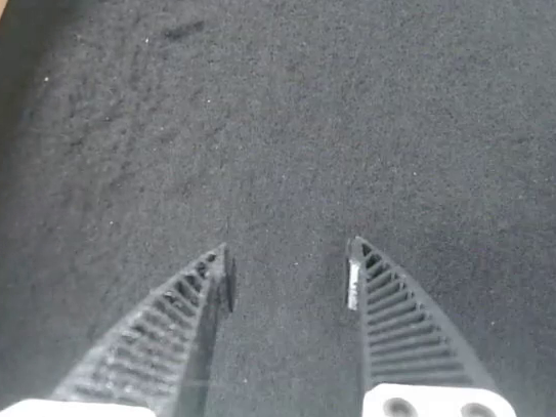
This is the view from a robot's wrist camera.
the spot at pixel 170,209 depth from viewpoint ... 19.2 centimetres
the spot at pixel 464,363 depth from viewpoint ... 9.6 centimetres
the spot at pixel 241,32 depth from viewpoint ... 20.9 centimetres
